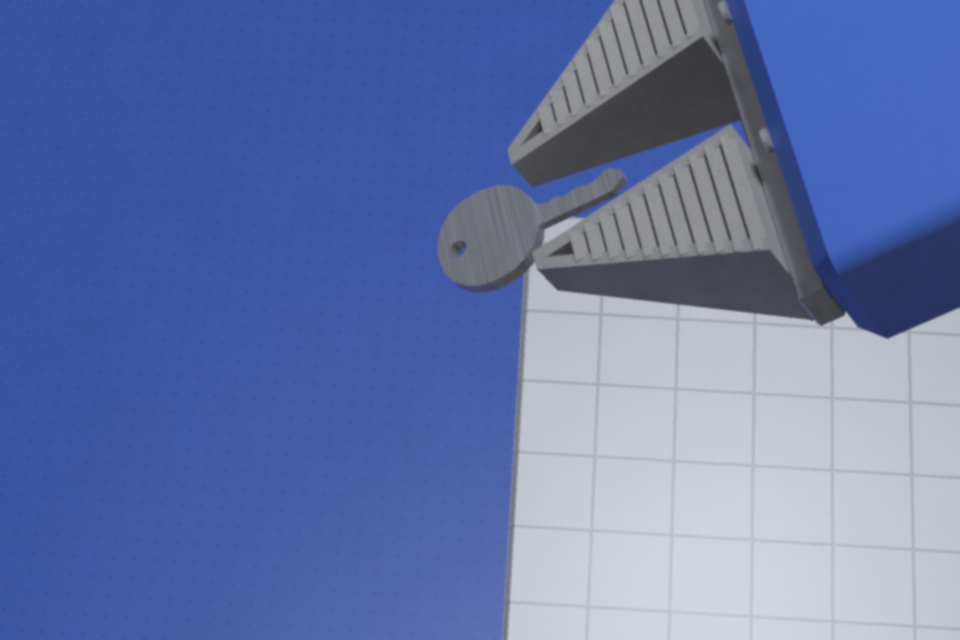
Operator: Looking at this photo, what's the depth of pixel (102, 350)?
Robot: About 62.6 inches from the camera.
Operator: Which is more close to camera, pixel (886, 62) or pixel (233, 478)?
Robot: Pixel (886, 62).
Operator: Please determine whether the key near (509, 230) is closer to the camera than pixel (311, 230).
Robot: yes
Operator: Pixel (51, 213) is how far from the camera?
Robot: Approximately 64.4 inches.
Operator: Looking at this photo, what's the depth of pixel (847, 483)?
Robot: Estimated at 31.7 inches.
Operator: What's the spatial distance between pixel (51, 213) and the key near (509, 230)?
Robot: Just about 46.7 inches.
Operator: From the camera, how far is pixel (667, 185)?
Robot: Maybe 18.3 inches.
